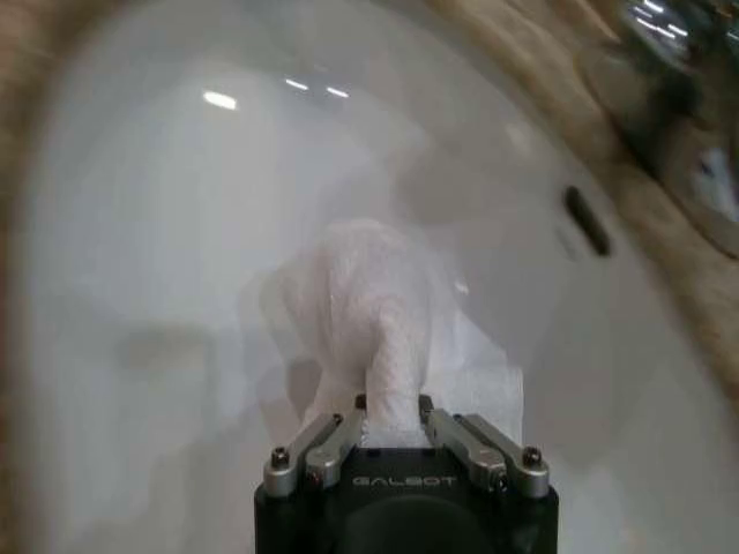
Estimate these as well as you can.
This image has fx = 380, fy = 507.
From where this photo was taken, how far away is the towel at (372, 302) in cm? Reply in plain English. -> Relative to the camera, the towel at (372, 302) sits at a depth of 19.5 centimetres.
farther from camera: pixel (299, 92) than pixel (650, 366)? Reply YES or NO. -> YES
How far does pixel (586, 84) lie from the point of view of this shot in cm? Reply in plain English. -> From the viewpoint of this photo, pixel (586, 84) is 29.4 centimetres away.
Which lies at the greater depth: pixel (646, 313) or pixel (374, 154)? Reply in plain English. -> Between pixel (646, 313) and pixel (374, 154), the more distant from the lens is pixel (374, 154).
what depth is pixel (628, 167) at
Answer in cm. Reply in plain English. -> The distance between the camera and pixel (628, 167) comes out to 26.6 centimetres.
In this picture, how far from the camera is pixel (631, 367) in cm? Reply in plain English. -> Looking through the camera, pixel (631, 367) is about 27.0 centimetres away.
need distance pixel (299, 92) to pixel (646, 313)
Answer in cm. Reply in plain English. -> The direct distance between pixel (299, 92) and pixel (646, 313) works out to 30.2 centimetres.
